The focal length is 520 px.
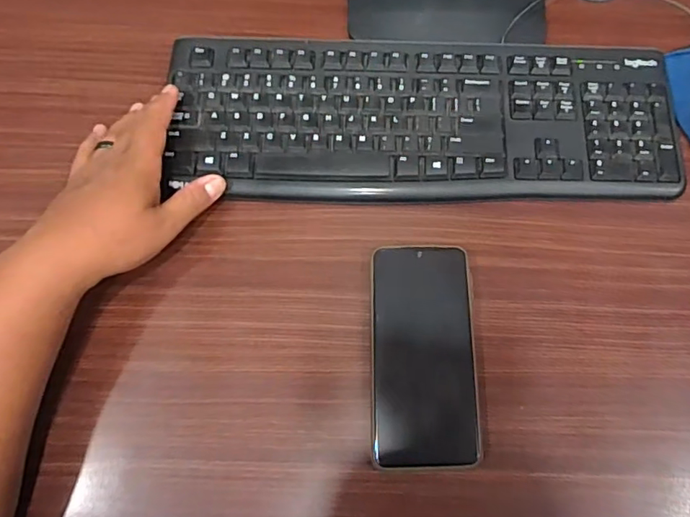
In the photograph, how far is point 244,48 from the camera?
468mm

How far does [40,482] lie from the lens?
383 millimetres

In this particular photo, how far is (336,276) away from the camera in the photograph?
1.354 feet

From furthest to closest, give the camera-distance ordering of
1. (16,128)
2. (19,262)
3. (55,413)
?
(16,128) → (55,413) → (19,262)

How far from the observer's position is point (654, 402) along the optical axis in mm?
371

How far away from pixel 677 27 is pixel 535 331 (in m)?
0.348

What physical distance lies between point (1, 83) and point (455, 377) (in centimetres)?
47.3

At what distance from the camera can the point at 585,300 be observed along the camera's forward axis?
0.398m

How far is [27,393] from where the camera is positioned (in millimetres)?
361

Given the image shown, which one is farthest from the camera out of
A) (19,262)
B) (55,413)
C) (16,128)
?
(16,128)

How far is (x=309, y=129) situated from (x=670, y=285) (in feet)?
1.067

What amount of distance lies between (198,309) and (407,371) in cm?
16.9

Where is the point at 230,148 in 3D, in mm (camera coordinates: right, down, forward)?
(-93, -90, 438)

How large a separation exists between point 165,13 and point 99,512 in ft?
1.421

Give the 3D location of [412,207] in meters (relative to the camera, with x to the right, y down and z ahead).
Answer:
(0.056, -0.042, 0.423)

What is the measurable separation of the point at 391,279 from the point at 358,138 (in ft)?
0.410

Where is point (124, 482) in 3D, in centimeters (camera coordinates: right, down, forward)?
(-15.2, 15.6, 37.8)

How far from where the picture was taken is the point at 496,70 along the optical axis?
0.446 meters

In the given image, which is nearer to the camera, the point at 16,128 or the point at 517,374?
the point at 517,374

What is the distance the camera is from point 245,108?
44.9cm

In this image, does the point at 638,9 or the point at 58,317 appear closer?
the point at 58,317

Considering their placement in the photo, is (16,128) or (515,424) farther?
(16,128)

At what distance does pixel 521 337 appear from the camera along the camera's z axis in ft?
1.282
